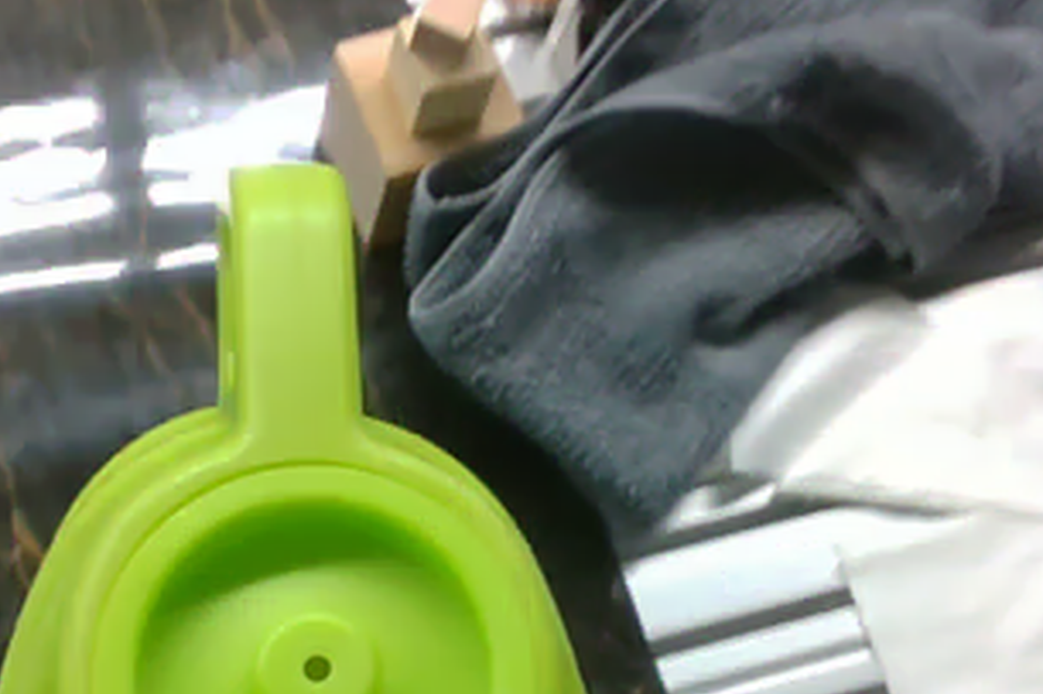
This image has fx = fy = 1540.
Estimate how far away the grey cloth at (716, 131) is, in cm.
62.1
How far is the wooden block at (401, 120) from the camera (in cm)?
60.8
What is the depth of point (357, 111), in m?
0.589
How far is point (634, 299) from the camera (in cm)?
59.7
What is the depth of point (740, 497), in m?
0.623
